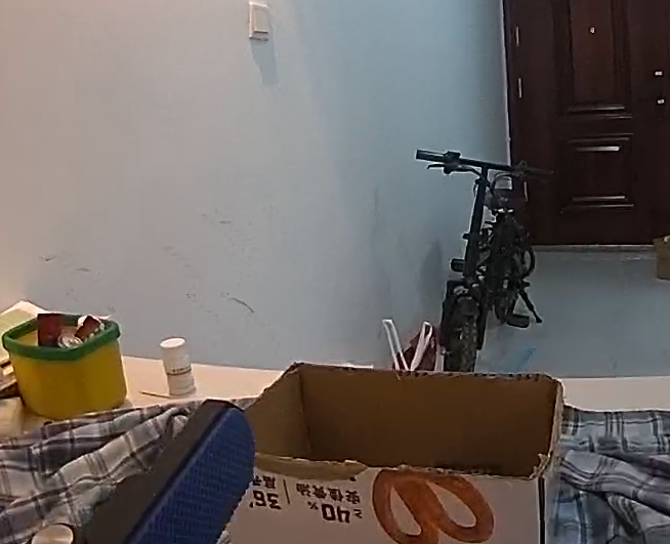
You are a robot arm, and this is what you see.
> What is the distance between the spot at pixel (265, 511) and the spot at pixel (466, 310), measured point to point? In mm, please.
1828 millimeters
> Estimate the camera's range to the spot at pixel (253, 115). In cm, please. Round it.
152 centimeters
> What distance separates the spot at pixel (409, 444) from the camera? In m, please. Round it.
0.46 meters
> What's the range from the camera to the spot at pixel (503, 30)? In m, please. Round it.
3.89 meters
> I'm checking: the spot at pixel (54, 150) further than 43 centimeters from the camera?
yes
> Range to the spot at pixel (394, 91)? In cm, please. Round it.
232 centimeters
